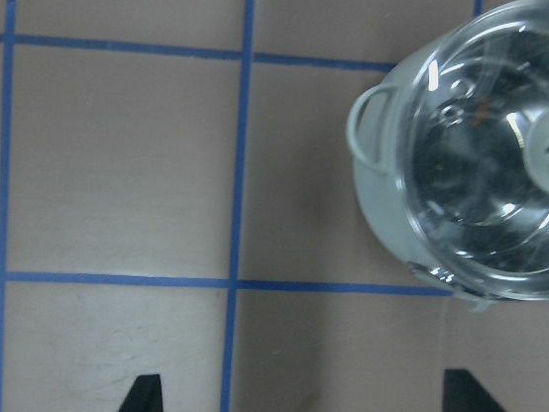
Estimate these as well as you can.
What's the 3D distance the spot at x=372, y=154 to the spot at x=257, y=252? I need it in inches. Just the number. 6.6
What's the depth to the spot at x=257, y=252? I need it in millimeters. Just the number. 489
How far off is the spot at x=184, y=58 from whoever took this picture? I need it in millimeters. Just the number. 472
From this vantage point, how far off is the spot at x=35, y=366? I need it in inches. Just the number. 18.3
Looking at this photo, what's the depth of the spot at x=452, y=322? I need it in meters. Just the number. 0.517
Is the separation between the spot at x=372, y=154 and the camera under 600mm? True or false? True.
